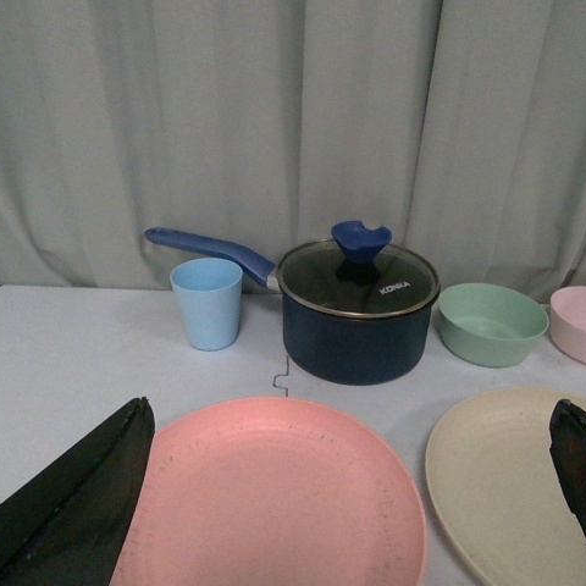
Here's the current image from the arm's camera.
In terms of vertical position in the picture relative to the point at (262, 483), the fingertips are further up.
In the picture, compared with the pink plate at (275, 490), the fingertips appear higher.
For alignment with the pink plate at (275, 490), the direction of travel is left.
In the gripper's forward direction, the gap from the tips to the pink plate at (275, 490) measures 182 mm.
